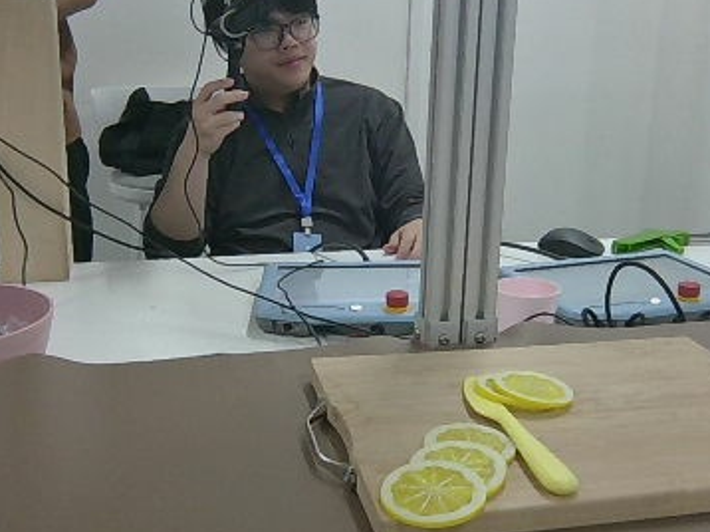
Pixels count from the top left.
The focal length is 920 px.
Between the point at (617, 22) and the point at (50, 284), the one that lies farther from the camera is the point at (617, 22).
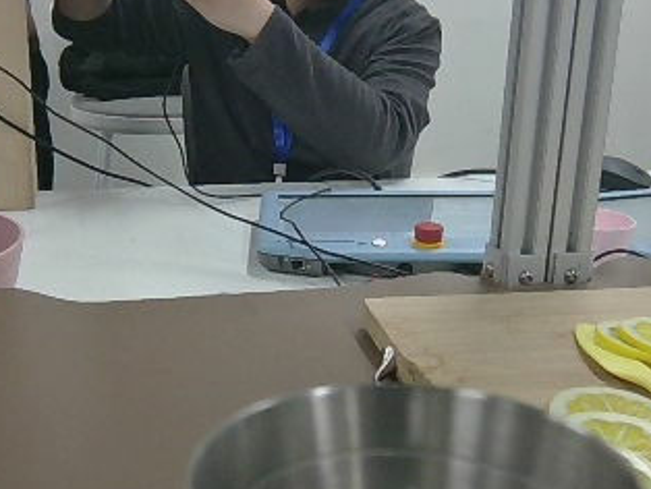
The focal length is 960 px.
Between the point at (374, 108) and the point at (34, 448), the one that lies farther from the camera is the point at (374, 108).
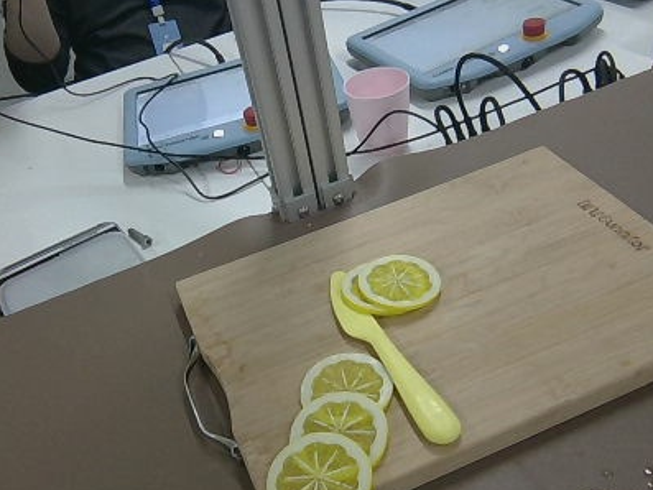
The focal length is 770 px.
Between the point at (514, 32) and the point at (171, 64), the one that lies farther from the camera is the point at (171, 64).
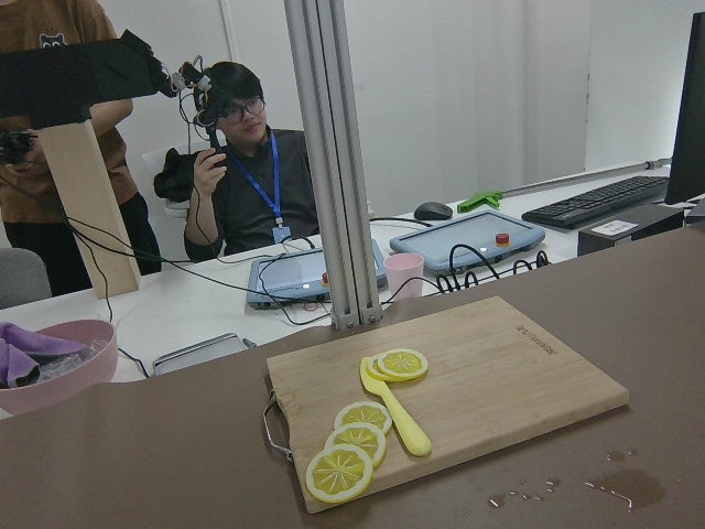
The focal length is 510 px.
Between the point at (77, 422) and the point at (522, 142), the one that lies farther from the camera is the point at (522, 142).
